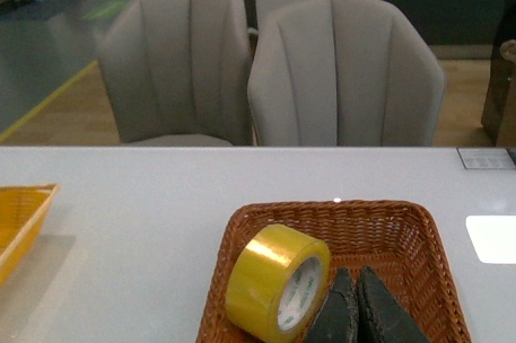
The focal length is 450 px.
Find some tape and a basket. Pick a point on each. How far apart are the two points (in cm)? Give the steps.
Tape: pixel (279, 275), depth: about 41.9 cm
Basket: pixel (384, 235), depth: about 57.3 cm
Difference across the image: about 12.2 cm
Depth difference = 57.3 - 41.9 = 15.4 cm
Distance = sqrt(difference across the image^2 + depth difference^2) = sqrt(12.2^2 + 15.4^2) = 19.6 cm
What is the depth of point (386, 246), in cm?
57.6
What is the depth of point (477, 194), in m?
0.726
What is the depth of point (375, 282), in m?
0.092
